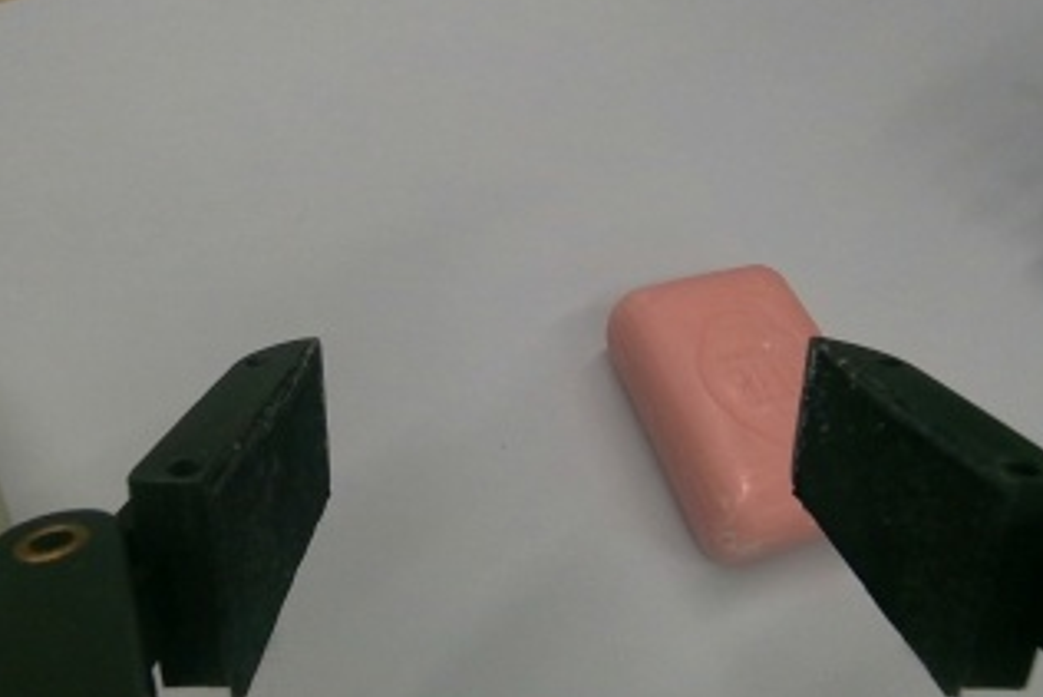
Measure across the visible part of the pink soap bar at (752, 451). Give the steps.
True size ≈ 7.6 cm
Opposite edges: (691, 278), (786, 545)
Apparent size = √((786 − 691)² + (545 − 278)²) = 283 px
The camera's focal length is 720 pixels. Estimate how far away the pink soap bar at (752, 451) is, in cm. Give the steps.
Distance from the camera = focal length × true size / apparent size = 720 × 7.6 / 283 = 19.3 cm
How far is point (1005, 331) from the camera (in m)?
0.232
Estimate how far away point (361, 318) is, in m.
0.226
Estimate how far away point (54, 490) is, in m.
0.190
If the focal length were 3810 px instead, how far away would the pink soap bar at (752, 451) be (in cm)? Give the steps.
Distance from the camera = focal length × true size / apparent size = 3810 × 7.6 / 283 = 102.3 cm
